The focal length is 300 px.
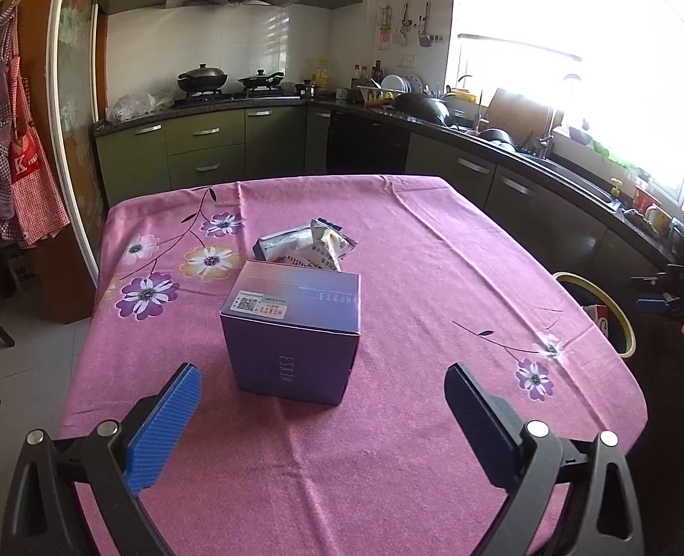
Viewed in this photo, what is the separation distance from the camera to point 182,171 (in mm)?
1423

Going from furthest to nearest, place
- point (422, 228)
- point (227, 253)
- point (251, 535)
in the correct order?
point (422, 228) → point (227, 253) → point (251, 535)

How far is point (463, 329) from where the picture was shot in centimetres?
26.8

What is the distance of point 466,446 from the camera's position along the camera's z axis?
0.568ft

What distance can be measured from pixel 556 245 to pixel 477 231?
473 mm

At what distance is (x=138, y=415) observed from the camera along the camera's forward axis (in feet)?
0.22

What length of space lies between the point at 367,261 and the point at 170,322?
22.0 cm

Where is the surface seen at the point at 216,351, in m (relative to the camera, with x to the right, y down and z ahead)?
(-0.100, 0.059, 0.218)

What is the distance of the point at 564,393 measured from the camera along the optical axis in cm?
20.9

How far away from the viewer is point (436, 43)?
49.95 inches

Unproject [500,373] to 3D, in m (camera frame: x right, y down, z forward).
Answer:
(0.142, 0.083, 0.227)

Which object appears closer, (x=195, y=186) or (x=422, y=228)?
(x=422, y=228)

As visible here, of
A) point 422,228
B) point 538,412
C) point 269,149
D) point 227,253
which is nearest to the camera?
point 538,412

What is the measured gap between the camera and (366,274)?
1.047ft

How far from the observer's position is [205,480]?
0.14 m

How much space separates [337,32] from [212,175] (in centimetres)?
153.5

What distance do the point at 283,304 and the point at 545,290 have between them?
0.36 meters

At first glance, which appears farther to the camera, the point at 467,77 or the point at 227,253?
the point at 467,77

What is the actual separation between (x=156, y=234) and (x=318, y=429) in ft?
1.09

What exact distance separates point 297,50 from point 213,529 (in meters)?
2.49

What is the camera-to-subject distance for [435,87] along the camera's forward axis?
1.41 metres

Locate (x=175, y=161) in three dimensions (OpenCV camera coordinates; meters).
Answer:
(-0.910, -0.652, 1.367)

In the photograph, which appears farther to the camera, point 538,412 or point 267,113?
point 267,113
